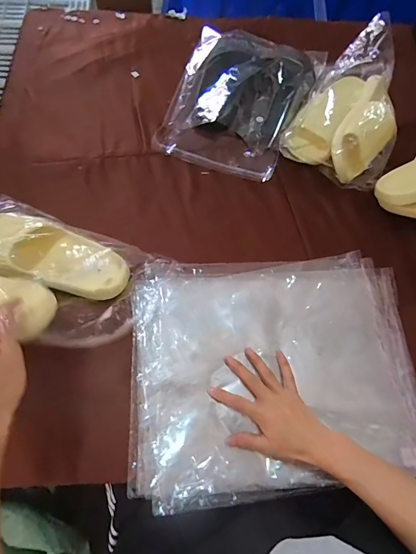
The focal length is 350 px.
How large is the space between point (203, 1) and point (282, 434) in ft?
5.313

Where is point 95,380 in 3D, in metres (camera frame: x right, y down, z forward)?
(-0.173, 0.160, 0.543)

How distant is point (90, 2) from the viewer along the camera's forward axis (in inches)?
39.05

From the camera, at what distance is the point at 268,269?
0.588 meters

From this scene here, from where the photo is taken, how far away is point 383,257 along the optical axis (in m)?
0.643

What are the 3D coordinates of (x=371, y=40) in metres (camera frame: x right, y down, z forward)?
(0.312, -0.453, 0.675)

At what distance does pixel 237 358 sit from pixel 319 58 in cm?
71.2

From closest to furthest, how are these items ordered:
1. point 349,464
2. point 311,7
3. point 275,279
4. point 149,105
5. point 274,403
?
point 349,464, point 274,403, point 275,279, point 149,105, point 311,7

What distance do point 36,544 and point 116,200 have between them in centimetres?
54.6

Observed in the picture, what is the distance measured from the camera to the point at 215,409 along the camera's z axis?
1.687 feet

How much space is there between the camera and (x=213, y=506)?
45.7 cm

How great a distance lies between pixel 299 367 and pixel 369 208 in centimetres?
33.2

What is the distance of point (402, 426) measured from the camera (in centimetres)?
50.8

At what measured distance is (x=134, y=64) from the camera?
79.8 centimetres

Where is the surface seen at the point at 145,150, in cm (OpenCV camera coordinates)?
(-12.2, -24.5, 68.4)

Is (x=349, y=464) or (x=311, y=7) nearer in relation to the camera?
(x=349, y=464)

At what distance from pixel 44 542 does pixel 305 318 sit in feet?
1.687

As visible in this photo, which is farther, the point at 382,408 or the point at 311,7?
the point at 311,7

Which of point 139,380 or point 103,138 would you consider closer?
point 139,380

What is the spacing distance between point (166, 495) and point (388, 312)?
43.5cm

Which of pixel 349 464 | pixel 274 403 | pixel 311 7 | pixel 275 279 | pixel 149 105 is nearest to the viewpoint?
pixel 349 464

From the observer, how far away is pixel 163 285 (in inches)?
22.18

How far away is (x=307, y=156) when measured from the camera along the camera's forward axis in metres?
0.670
